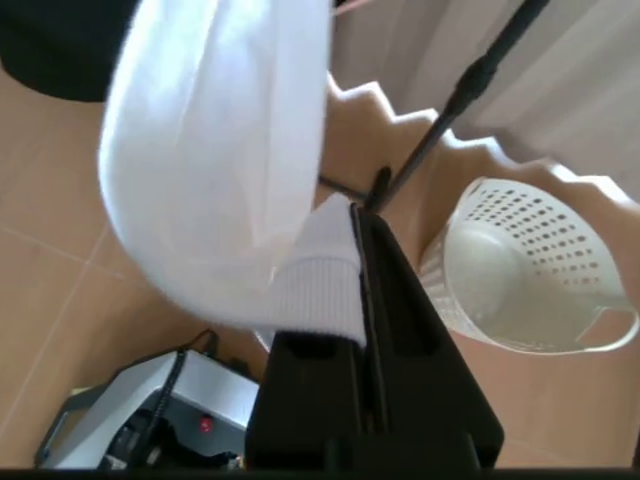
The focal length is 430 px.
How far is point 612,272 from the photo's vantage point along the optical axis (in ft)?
3.354

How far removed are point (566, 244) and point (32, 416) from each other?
4.777 ft

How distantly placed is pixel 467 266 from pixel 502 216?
0.572 ft

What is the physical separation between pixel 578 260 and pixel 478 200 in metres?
0.297

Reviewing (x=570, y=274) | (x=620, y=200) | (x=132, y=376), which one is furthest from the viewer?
(x=620, y=200)

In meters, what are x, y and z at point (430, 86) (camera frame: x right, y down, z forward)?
(0.303, -0.427, 1.196)

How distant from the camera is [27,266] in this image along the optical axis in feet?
3.836

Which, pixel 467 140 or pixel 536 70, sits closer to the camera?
pixel 536 70

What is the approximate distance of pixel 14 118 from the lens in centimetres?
125.6

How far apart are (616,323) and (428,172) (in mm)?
639

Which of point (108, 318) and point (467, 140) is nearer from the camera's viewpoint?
point (108, 318)

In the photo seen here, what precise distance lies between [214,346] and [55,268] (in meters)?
0.547

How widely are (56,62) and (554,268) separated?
121.0cm

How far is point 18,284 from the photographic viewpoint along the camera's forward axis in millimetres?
1154

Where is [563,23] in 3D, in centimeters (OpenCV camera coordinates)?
(48.0, -42.8, 85.1)

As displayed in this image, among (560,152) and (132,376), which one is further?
(560,152)

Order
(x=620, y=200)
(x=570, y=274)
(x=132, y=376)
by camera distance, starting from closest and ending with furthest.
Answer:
(x=132, y=376) → (x=570, y=274) → (x=620, y=200)

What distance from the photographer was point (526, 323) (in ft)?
3.801

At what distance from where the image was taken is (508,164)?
137.3 centimetres

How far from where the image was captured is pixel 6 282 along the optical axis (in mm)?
1151

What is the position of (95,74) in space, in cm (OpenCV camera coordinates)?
(-29.9, -22.0, 56.3)

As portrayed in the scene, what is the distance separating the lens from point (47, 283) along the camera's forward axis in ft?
3.836

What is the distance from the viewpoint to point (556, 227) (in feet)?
3.651
